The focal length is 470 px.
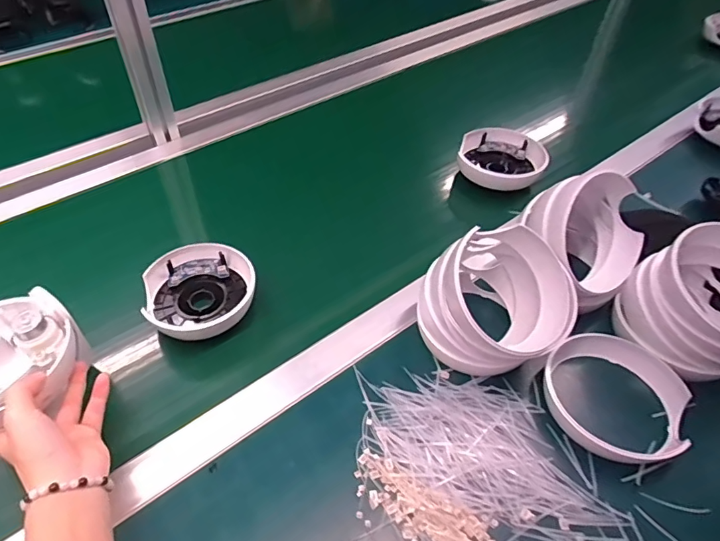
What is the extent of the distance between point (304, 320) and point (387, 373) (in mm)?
583

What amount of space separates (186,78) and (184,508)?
166.4 centimetres

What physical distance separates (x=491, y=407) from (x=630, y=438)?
126 millimetres

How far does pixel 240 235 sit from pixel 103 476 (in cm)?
71.3

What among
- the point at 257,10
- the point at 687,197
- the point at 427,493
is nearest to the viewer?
the point at 427,493

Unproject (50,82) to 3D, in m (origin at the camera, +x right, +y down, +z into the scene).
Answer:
(-0.764, -0.465, 1.093)

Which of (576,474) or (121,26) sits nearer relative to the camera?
(576,474)

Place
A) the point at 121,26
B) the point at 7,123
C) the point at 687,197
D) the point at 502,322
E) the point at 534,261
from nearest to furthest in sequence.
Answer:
1. the point at 534,261
2. the point at 502,322
3. the point at 121,26
4. the point at 687,197
5. the point at 7,123

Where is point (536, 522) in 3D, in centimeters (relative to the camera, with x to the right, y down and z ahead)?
(13.4, 19.4, 37.3)

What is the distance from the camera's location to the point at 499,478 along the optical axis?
39.0 cm

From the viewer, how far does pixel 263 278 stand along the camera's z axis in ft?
3.302

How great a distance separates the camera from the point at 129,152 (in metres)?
0.710

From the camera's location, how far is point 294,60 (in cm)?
173.7

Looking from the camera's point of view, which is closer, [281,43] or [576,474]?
[576,474]

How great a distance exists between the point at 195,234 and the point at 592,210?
60.8 cm

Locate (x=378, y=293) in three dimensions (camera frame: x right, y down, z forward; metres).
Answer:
(0.034, 0.045, 0.922)

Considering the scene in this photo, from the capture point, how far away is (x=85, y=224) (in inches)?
24.89

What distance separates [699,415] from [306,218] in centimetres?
68.0

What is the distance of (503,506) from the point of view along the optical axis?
37.8cm

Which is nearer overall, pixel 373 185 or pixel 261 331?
pixel 373 185

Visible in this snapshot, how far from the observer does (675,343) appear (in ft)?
1.459

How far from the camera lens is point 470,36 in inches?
49.35

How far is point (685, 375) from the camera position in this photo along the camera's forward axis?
1.510 feet
